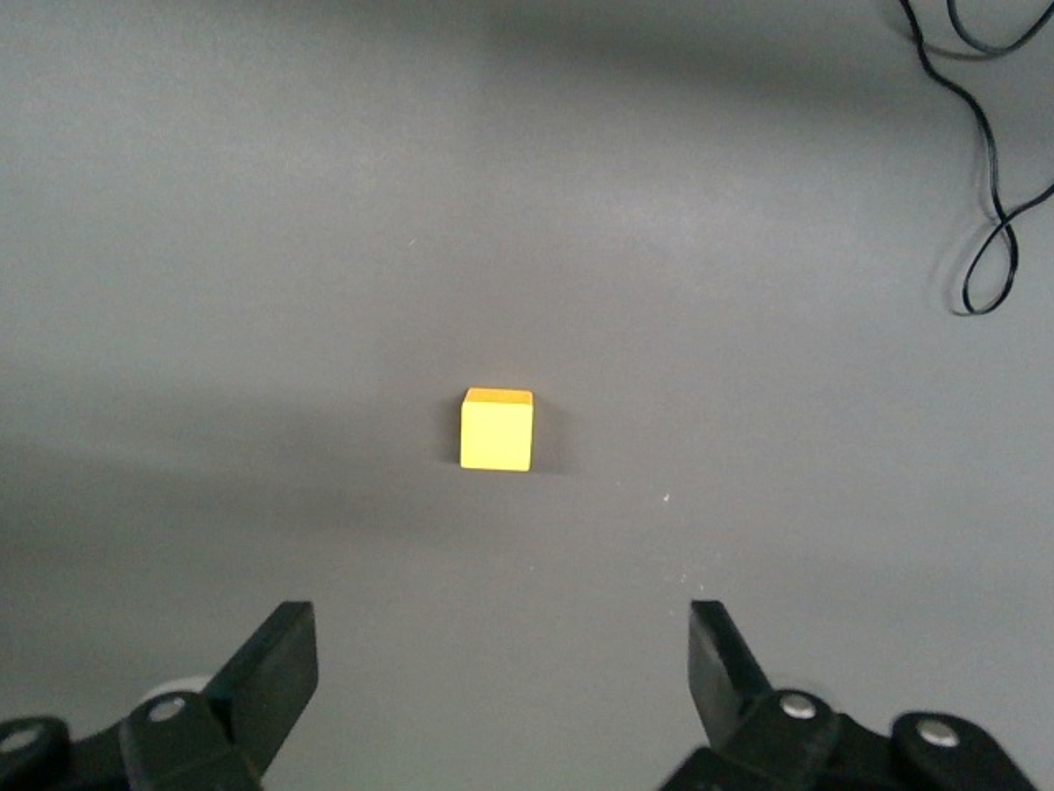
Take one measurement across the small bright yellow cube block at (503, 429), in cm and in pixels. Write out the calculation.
Real size ≈ 5.0 cm
Opposite edges: (462, 427), (531, 431)
Size in the image = sqrt((531 - 462)^2 + (431 - 427)^2) = 69 px
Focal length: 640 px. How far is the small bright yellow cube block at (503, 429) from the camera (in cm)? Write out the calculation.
Depth = focal length * real size / size in the image = 640 * 5.0 / 69 = 46.4 cm
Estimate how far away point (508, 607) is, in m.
0.539
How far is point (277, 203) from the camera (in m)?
0.468
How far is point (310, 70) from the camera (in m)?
0.450
